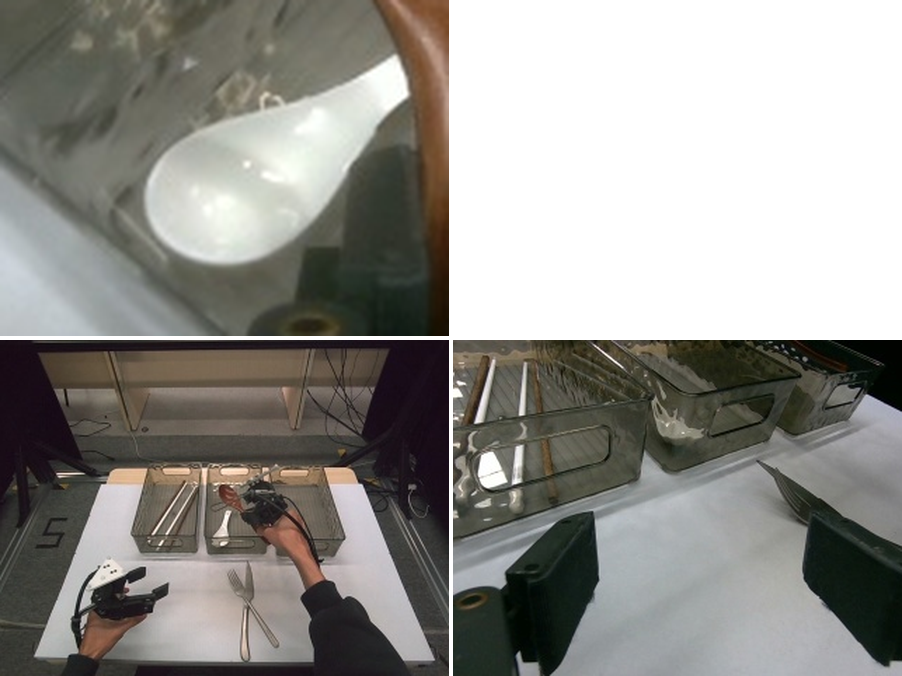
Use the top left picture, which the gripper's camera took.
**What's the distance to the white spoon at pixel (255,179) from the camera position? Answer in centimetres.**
21.2

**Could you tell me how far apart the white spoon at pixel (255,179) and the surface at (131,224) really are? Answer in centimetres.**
4.2

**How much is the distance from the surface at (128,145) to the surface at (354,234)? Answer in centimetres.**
16.6

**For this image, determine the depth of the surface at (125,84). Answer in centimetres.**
24.7

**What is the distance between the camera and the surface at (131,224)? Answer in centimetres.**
23.1

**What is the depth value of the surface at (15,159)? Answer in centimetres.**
16.2

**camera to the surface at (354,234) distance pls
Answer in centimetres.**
8.0

